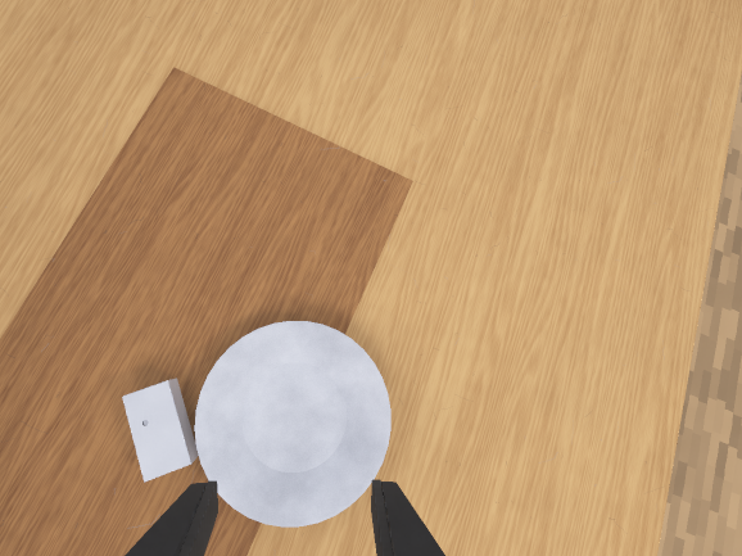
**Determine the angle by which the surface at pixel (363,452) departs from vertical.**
Roughly 59 degrees.

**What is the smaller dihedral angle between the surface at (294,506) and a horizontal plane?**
Roughly 31 degrees.

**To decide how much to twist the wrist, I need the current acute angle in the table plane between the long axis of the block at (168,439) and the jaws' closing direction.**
Roughly 71 degrees.

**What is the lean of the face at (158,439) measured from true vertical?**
Roughly 90 degrees.

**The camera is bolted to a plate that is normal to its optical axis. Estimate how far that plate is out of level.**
Roughly 14 degrees.

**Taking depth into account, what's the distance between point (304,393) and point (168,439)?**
Roughly 11.0 cm.

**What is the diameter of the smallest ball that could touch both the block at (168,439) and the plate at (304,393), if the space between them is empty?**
Roughly 0.5 cm.

